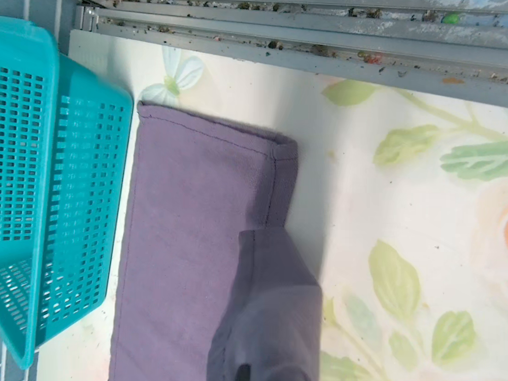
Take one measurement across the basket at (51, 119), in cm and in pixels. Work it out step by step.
Physical span: about 31.4 cm
Edge pixels: (43, 342), (53, 39)
Span in the image = sqrt((53 - 43)^2 + (342 - 39)^2) = 303 px
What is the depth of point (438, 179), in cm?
20.2
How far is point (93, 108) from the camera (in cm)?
33.7
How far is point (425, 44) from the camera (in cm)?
22.1
